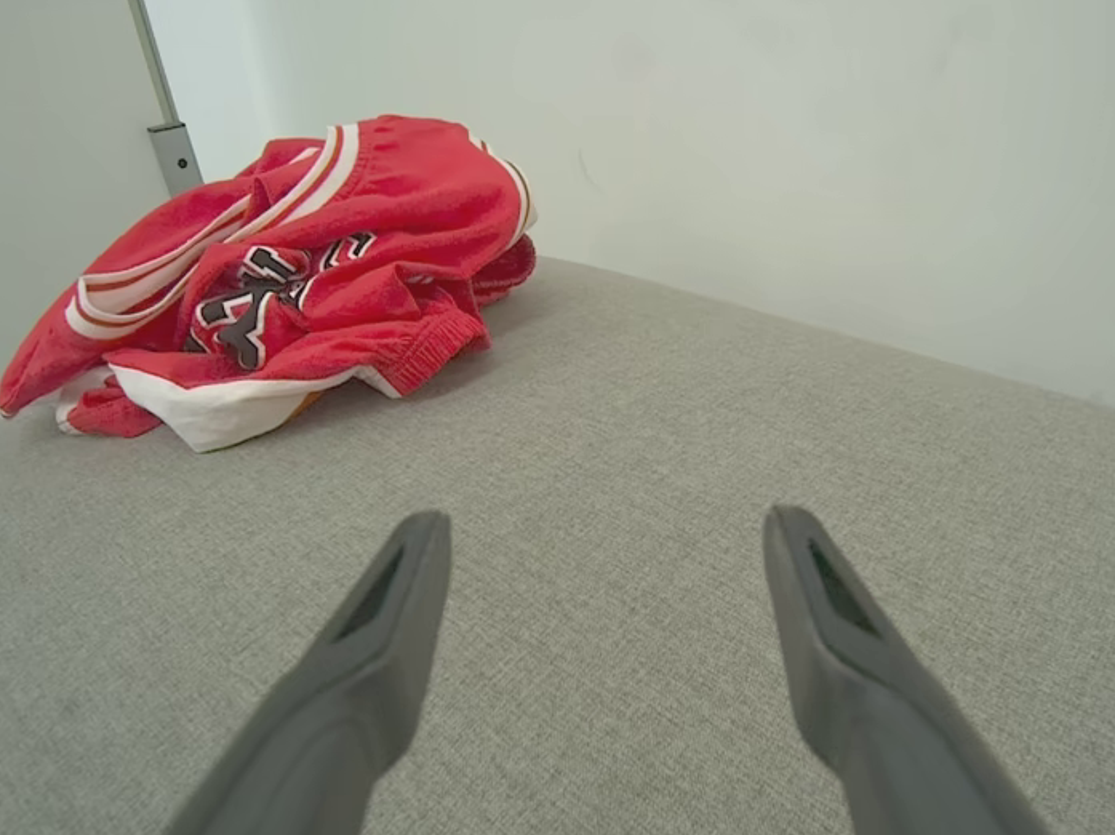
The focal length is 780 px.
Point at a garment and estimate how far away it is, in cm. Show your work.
Location: (296, 275)
Opposite edges: (9, 363), (532, 212)
Span in the image = √((532 - 9)² + (363 - 212)²) = 544 px
Real span ≈ 25.9 cm
Distance = focal length · real span / span in the image = 780 · 25.9 / 544 = 37.1 cm
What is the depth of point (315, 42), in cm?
88.3
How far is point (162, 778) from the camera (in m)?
0.220
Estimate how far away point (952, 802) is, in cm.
6.8
